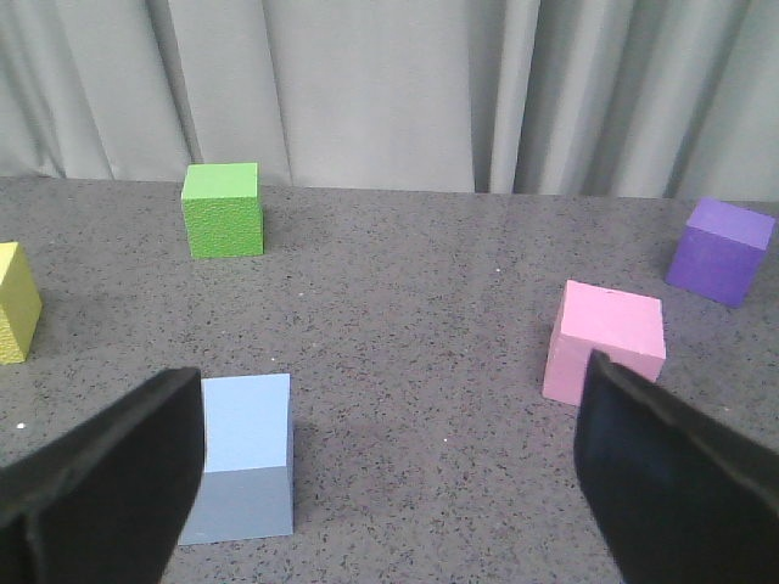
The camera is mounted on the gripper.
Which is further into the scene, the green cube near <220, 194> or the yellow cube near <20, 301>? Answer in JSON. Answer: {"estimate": "green cube"}
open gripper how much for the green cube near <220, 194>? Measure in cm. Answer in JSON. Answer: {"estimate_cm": 6.3}
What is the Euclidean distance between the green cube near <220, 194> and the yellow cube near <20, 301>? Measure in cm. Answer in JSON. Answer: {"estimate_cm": 16.3}
